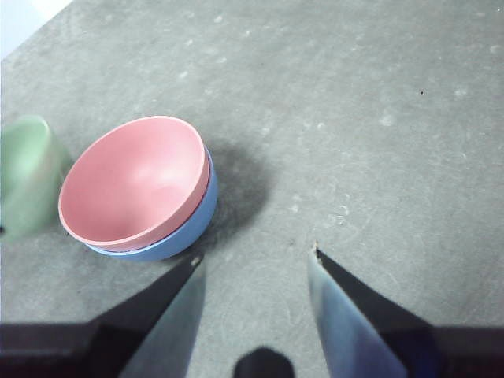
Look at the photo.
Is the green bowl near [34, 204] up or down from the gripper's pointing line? Move down.
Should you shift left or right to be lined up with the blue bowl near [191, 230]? My answer: left.
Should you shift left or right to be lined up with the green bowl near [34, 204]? My answer: left.
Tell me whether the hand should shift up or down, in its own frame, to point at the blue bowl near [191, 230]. It's down in the gripper's frame.
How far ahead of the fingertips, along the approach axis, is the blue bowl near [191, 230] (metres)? 0.170 m forward.
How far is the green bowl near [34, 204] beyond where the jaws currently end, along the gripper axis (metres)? That'd be 0.234 m.
